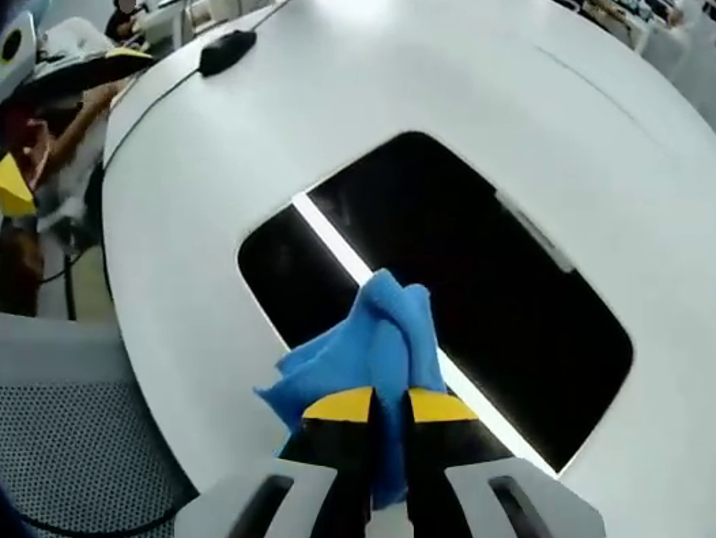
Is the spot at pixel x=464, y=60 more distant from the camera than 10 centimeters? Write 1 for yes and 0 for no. 1
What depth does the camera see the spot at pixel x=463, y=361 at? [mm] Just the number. 133
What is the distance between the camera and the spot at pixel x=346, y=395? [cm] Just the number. 9.9
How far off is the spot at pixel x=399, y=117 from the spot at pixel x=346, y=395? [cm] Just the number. 19.8
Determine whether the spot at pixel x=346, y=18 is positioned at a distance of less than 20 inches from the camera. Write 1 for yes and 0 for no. 1
